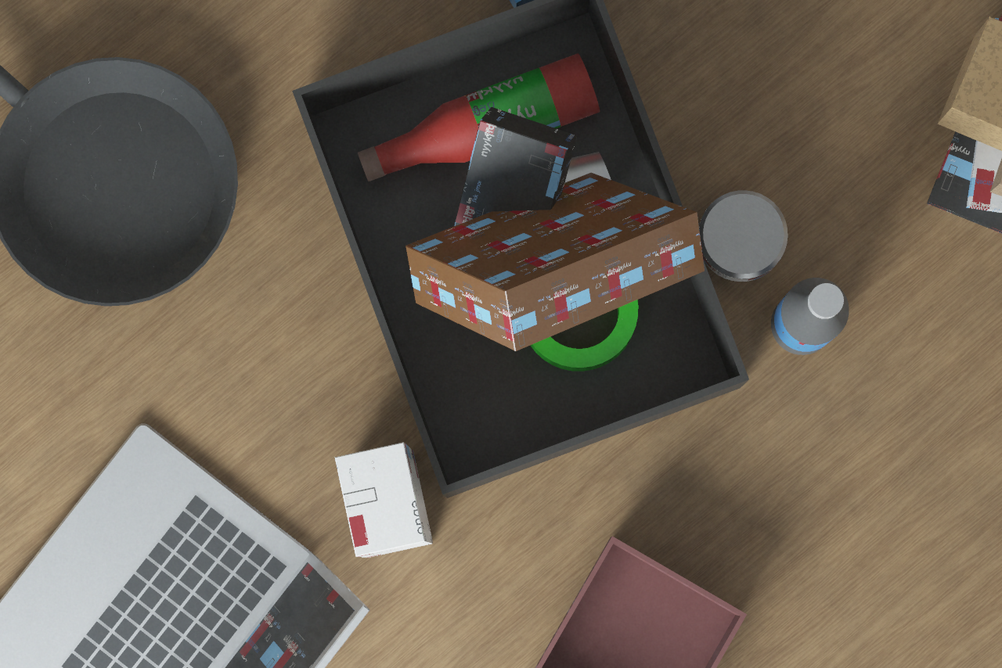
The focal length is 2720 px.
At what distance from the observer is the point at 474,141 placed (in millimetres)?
2583

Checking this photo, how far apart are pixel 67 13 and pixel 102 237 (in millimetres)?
224

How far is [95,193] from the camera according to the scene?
263.9 centimetres

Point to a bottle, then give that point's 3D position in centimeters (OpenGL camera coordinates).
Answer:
(809,316), at (27.5, 1.6, -242.8)

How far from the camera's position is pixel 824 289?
7.843 feet

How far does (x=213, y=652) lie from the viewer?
8.495ft

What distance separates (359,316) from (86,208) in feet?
0.94

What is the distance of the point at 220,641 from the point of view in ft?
8.50

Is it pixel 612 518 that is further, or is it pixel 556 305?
pixel 612 518

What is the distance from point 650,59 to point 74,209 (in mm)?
576

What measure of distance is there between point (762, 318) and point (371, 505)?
443mm

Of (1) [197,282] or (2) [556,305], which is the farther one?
(1) [197,282]

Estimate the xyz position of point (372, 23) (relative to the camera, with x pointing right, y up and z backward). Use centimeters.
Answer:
(-12.5, 30.2, -265.3)

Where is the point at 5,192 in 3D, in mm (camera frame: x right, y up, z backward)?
(-476, 136, -2616)

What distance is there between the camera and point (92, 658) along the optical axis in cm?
259.2

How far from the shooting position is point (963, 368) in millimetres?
2614

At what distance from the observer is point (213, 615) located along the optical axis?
259.2cm

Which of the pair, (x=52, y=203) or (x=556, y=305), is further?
(x=52, y=203)
